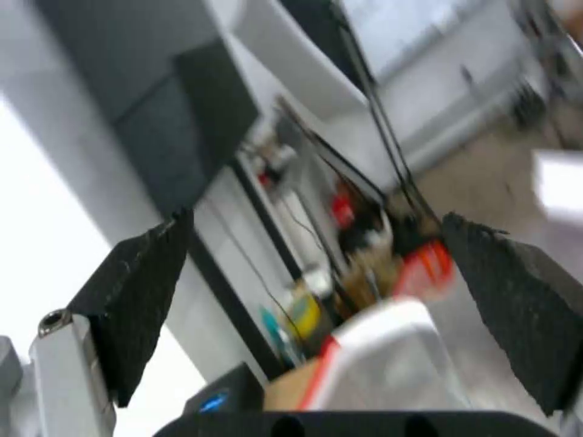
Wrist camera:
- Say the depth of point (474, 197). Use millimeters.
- About 2203 millimeters.
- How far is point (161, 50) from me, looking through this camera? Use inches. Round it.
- About 35 inches.
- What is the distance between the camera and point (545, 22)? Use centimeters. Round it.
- About 160 centimeters.
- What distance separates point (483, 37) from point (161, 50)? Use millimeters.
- About 3187 millimeters.
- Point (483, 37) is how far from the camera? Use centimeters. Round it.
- About 289 centimeters.
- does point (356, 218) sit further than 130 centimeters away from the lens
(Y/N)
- Y.
